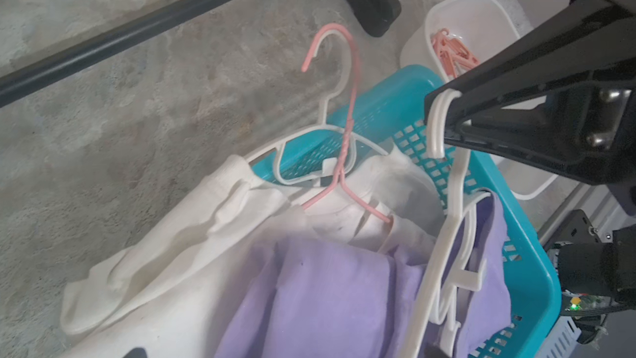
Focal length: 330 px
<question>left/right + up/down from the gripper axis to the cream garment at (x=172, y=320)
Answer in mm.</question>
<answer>The gripper should go 60 mm to the left and 53 mm down.</answer>
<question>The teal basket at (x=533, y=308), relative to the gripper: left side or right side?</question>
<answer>Pretty sure it's right.</answer>
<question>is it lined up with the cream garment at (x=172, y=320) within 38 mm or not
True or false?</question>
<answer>false</answer>
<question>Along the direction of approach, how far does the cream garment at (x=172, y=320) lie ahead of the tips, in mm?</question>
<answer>57 mm.</answer>
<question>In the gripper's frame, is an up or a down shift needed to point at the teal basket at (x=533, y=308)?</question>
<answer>In the end effector's frame, the vertical direction toward the teal basket at (x=533, y=308) is down.</answer>
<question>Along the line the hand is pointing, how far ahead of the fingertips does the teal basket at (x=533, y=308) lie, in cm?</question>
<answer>About 16.0 cm, forward only.</answer>
